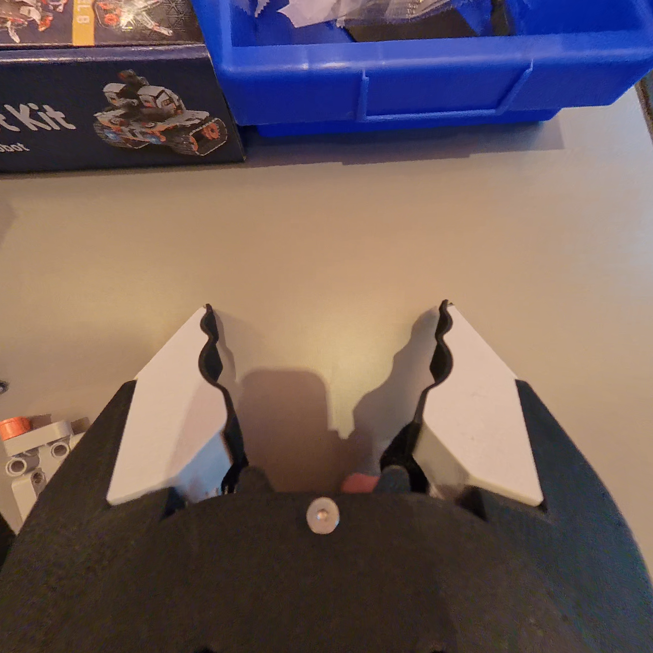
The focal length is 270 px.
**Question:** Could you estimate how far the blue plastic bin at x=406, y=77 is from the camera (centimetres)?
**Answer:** 12.4 cm

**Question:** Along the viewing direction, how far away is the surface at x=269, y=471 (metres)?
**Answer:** 0.134 m

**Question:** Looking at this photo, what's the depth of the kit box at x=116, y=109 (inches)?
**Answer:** 5.0 in

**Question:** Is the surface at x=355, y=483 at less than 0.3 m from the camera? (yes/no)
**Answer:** Yes

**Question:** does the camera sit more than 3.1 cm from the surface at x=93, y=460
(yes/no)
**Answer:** Yes

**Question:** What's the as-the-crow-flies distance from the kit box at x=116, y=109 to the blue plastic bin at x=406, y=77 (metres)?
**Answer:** 0.133 m

